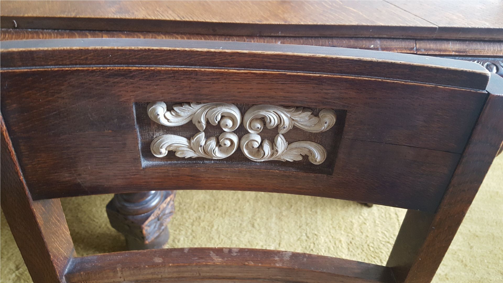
Let me know whether the table leg at [142, 217] exceeds 7 cm in width.
a: No
b: Yes
b
Tell which of the carved floral motif at [248, 139] and the dark brown wood panel at [127, 173] is physically bigger.
a: the dark brown wood panel
b: the carved floral motif
a
Measure the carved decorative panel at [235, 132] for me, longest side.
a: 16 cm
b: 6 cm
c: 28 cm
d: 10 cm
a
Give me the range from the camera to the dark brown wood panel at [127, 173].
a: 46 cm
b: 70 cm
c: 106 cm
d: 163 cm
a
How far does the camera sit from the carved floral motif at [248, 139]?
a: 68 cm
b: 45 cm
c: 19 cm
d: 29 cm
b
Nearer to camera: the carved decorative panel at [235, 132], or the table leg at [142, 217]?
a: the table leg
b: the carved decorative panel
b
I need the actual distance from the table leg at [142, 217] to the carved floral motif at [248, 139], not the on-screen one.
a: 34 cm
b: 85 cm
c: 53 cm
d: 135 cm
c
